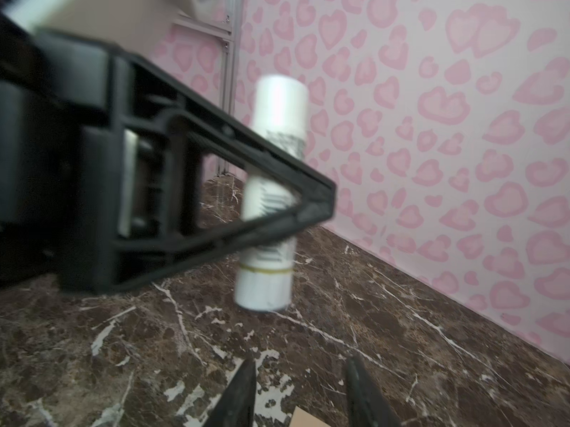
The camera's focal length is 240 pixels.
The distance between the lens and the spot at (67, 163) is 6.7 cm.
Seen from the camera, the spot at (541, 24) lies further off than the spot at (62, 400) by about 9.8 cm.
Subtracting the depth of the glue stick located at (277, 107) from that of the spot at (398, 243) gives 53.1 cm.
The distance between the lens and the spot at (253, 22) is 68.8 cm.
The actual distance between the glue stick located at (277, 107) and the spot at (398, 243) is close to 62.6 cm.
The vector from the spot at (552, 47) to the spot at (62, 400) has a length of 86.5 cm.
The z-distance from the camera to the spot at (114, 191) is 7.0 cm.
